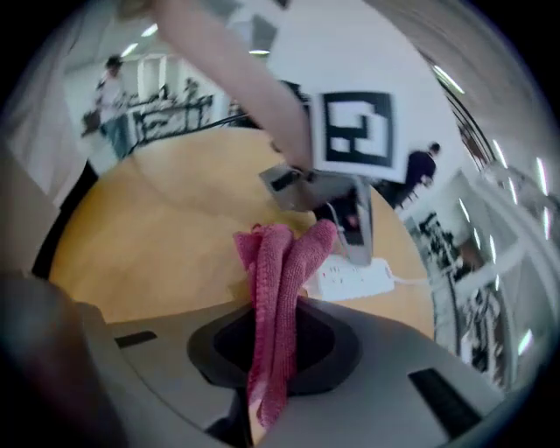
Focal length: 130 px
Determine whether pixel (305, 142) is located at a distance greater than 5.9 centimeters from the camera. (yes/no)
yes
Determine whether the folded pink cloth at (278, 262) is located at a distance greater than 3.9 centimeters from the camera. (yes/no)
yes
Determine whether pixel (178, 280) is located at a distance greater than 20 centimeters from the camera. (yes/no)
no
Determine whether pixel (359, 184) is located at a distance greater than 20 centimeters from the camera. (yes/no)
no
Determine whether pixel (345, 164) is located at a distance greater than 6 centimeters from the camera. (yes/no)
yes
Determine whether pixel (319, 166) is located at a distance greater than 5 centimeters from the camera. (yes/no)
yes
